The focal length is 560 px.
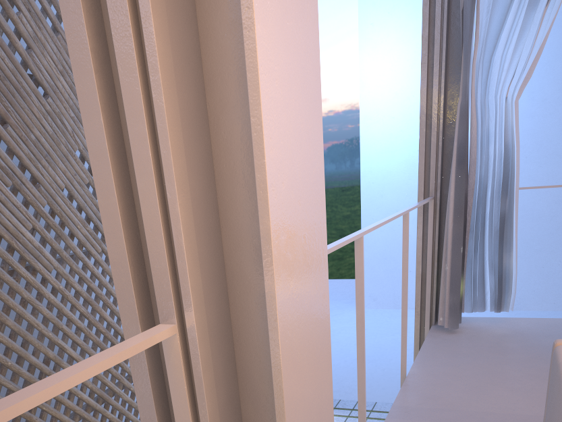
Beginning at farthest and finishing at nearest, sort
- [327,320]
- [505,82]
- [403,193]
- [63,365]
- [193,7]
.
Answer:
[403,193]
[63,365]
[505,82]
[327,320]
[193,7]

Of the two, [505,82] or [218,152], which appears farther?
[505,82]

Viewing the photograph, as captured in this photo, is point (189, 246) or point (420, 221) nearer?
point (189, 246)

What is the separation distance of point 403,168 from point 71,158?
6.16 m

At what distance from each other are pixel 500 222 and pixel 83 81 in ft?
6.21

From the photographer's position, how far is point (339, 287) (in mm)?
10703

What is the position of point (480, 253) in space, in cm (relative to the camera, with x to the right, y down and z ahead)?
(75, 15, 218)

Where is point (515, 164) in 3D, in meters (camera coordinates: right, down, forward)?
(0.83, -0.15, 2.17)

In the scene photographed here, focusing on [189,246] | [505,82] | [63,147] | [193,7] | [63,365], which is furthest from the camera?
[63,147]

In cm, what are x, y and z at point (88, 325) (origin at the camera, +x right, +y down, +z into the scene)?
(-102, 57, 294)

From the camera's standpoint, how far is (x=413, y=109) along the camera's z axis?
8.38 meters

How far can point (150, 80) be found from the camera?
0.48 metres

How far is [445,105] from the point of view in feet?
7.46

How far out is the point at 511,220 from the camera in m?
2.13

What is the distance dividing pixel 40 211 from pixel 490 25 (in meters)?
1.89

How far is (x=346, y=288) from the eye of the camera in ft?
34.5

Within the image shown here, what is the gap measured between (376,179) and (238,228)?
26.9 ft

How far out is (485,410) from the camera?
137 centimetres

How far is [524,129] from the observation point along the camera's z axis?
25.9 ft

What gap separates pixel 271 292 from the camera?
0.46 meters

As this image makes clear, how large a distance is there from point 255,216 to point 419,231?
1.80m

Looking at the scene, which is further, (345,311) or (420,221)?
(345,311)

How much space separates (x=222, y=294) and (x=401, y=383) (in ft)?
4.39
